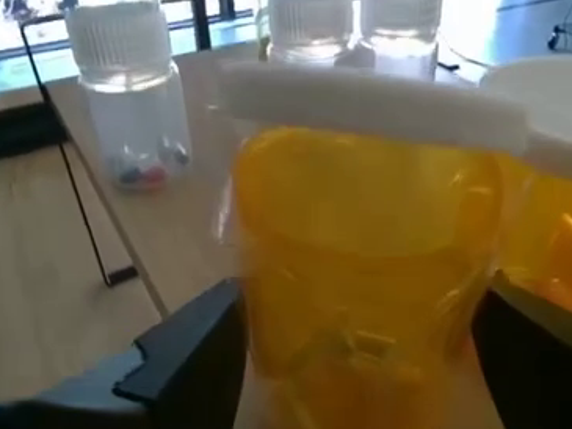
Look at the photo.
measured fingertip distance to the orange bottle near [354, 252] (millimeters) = 25
